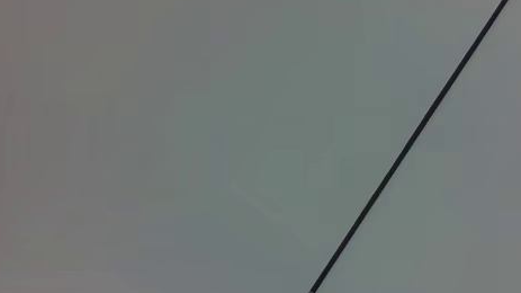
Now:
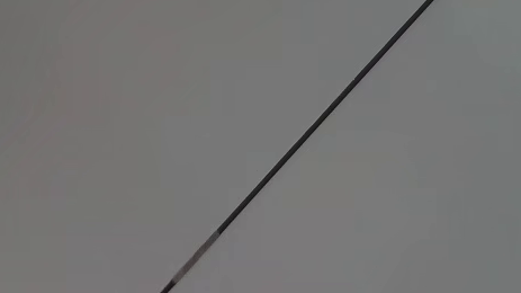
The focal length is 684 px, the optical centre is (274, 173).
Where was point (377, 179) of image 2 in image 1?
[463, 215]
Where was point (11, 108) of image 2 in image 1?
[97, 202]
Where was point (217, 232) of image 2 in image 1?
[311, 292]
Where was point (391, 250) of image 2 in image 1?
[490, 285]
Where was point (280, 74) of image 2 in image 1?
[348, 126]
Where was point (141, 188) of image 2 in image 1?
[230, 260]
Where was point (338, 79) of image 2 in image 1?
[406, 121]
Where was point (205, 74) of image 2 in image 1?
[274, 139]
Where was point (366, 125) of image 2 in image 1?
[442, 162]
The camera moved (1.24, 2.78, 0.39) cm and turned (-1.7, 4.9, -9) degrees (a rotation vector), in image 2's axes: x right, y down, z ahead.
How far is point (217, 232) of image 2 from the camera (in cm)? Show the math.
Match in image 1: (311, 292)
Lens distortion: small
Without the rotation = (311, 292) rotated by (1.7, -4.9, 9) degrees = (235, 271)
Disparity in y = 271 - 232 = 39 px
Pixels from centre = 271 - 173 = 98 px
Depth = (focal length * move down - pixels from centre * move ahead) / disparity = (684 * 2.78 - 98 * 0.39) / 39 = (1901.52 - 38.22) / 39 = 1863.3 / 39 = 47.8 cm
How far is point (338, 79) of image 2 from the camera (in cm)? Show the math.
Match in image 1: (406, 121)
Lens distortion: small
Without the rotation = (406, 121) rotated by (1.7, -4.9, 9) degrees = (355, 118)
Disparity in y = 118 - 79 = 39 px
Pixels from centre = 118 - 173 = -55 px
Depth = (focal length * move down - pixels from centre * move ahead) / disparity = (684 * 2.78 - (-55) * 0.39) / 39 = (1901.52 - (-21.45)) / 39 = 1922.97 / 39 = 49.3 cm
